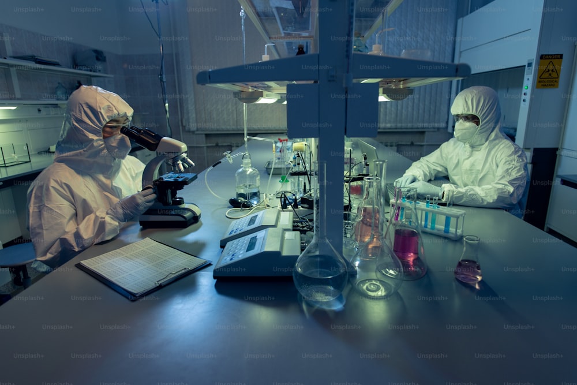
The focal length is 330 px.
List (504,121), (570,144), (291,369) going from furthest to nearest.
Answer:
1. (504,121)
2. (570,144)
3. (291,369)

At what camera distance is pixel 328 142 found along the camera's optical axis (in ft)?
2.83

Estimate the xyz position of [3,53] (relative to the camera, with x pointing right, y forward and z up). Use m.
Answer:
(-2.50, 2.91, 1.21)

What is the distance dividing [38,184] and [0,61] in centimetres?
197

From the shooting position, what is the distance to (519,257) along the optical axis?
1.10 m

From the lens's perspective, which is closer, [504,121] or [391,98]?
[391,98]

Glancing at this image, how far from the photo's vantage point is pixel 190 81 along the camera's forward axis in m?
4.39

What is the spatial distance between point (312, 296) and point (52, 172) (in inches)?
54.6

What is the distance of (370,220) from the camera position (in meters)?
1.06

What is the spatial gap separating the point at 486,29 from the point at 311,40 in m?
2.60

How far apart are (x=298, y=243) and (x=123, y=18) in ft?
15.6

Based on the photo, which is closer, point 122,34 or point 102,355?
point 102,355

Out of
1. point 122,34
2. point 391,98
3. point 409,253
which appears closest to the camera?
point 409,253

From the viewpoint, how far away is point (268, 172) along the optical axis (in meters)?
2.44

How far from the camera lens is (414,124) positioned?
14.4 feet

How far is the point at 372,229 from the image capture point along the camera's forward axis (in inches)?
41.3

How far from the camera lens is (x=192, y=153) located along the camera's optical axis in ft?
15.4

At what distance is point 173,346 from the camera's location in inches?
28.3

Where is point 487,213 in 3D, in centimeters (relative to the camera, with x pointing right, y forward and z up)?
(94, 157, -10)

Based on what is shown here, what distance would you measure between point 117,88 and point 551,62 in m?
4.81

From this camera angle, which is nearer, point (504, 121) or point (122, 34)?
point (504, 121)

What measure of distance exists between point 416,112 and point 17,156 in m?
4.42

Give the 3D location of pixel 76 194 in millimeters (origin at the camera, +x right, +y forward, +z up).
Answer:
(-980, 1537, -8)
